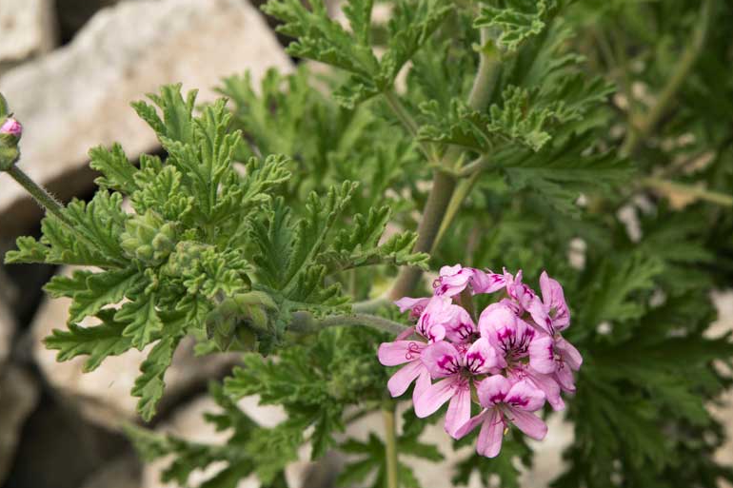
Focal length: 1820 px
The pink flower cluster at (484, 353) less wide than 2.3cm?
no
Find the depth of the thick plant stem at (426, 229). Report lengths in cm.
52.6cm
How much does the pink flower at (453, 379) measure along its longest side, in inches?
1.0in
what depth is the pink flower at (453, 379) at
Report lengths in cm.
45.5cm
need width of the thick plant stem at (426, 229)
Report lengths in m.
0.006m
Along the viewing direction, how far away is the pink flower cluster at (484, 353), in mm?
441mm
